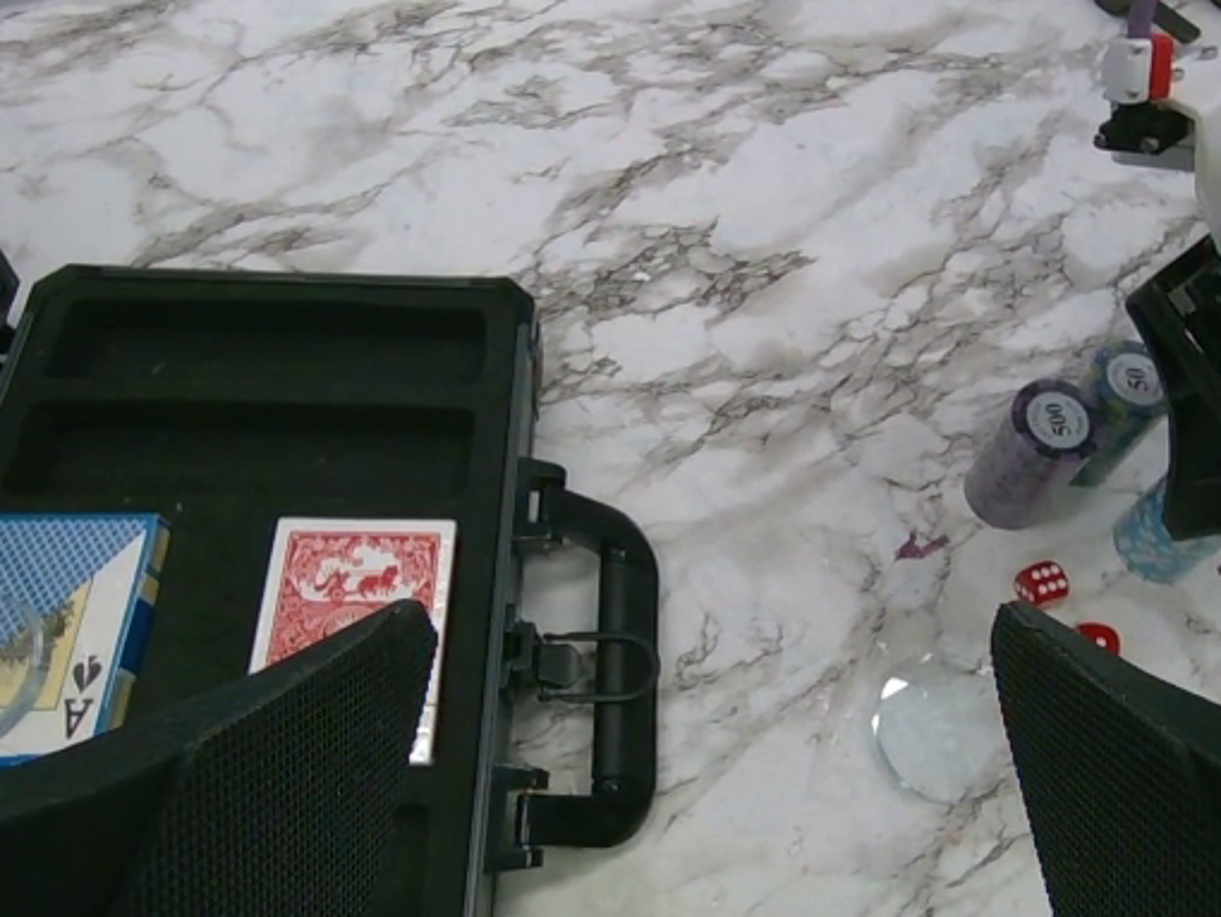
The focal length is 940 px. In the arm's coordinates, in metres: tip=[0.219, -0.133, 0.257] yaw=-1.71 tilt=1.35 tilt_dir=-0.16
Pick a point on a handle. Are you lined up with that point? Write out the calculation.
Handle: at (604, 817)
Spot straight below the gripper: (679, 840)
Offset right in the image ~ -0.029 m
Offset up in the image ~ 0.004 m
Image right, in the arm's axes = (cos(yaw), sin(yaw)) = (cos(-1.71), sin(-1.71)) = (-0.139, -0.990)
Image up, in the arm's axes = (-sin(yaw), cos(yaw)) = (0.990, -0.139)
Move = offset right * image right + offset up * image up = -0.029 * (-0.139, -0.990) + 0.004 * (0.990, -0.139) = (0.008, 0.028) m
Goal = tip + move = (0.219, -0.133) + (0.008, 0.028) = (0.227, -0.105) m
Distance to move = sqrt(0.008**2 + 0.028**2) = 0.029 m
Lined up (within 0.02 m)? 0.029 >= 0.02, so no
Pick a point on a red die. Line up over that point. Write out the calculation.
Red die: at (1040, 583)
Spot straight below the gripper: (679, 840)
Offset right in the image ~ 0.154 m
Offset up in the image ~ 0.105 m
Image right, in the arm's axes = (cos(yaw), sin(yaw)) = (cos(-1.71), sin(-1.71)) = (-0.139, -0.990)
Image up, in the arm's axes = (-sin(yaw), cos(yaw)) = (0.990, -0.139)
Move = offset right * image right + offset up * image up = 0.154 * (-0.139, -0.990) + 0.105 * (0.990, -0.139) = (0.083, -0.167) m
Goal = tip + move = (0.219, -0.133) + (0.083, -0.167) = (0.302, -0.300) m
Distance to move = sqrt(0.083**2 + (-0.167)**2) = 0.186 m
Lined up before moving (within 0.02 m)? 0.186 >= 0.02, so no
